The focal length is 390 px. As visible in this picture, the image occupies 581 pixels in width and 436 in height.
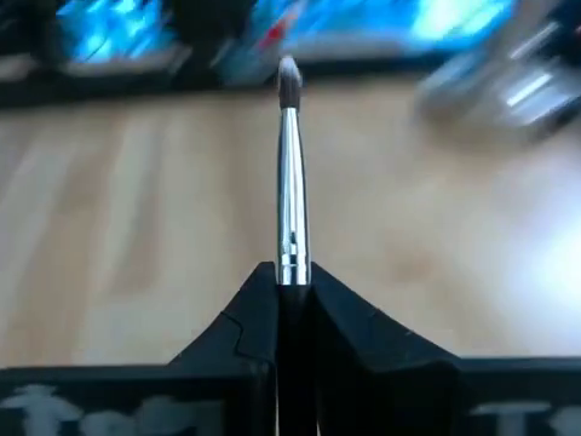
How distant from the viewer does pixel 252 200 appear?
29.3 centimetres

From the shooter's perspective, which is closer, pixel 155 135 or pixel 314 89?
pixel 155 135

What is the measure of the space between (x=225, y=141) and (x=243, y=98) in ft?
0.311

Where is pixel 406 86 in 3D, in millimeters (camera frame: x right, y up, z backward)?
(132, 151, -462)

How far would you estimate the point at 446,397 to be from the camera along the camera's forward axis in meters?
0.041

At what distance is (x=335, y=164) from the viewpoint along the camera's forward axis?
1.095 feet

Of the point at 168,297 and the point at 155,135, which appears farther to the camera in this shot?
the point at 155,135

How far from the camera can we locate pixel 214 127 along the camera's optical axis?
38.0cm

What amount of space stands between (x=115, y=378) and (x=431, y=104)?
1.412ft

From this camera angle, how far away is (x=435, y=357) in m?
0.060

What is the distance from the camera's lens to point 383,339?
0.066 metres

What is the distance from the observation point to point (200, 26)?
41.1 cm

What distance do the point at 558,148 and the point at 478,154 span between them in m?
0.073

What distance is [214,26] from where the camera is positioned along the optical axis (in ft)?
1.362

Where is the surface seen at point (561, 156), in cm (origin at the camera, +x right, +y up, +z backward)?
(22.8, 5.2, -35.0)

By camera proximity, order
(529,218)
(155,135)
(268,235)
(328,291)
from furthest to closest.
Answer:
1. (155,135)
2. (529,218)
3. (268,235)
4. (328,291)

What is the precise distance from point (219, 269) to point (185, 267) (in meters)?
0.022

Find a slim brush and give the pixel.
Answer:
[291, 182]
